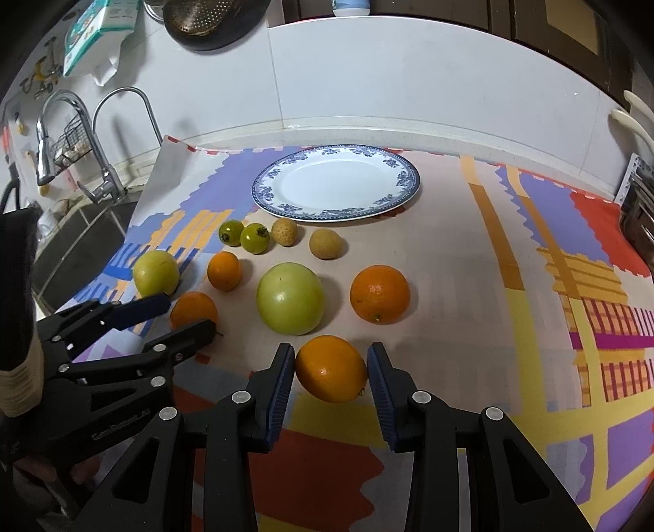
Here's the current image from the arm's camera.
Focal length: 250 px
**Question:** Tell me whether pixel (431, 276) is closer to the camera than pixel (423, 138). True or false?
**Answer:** true

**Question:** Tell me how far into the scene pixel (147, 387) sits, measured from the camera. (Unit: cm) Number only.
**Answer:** 8.1

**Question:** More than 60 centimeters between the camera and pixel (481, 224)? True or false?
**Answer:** false

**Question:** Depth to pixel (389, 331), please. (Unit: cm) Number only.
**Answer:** 17.4

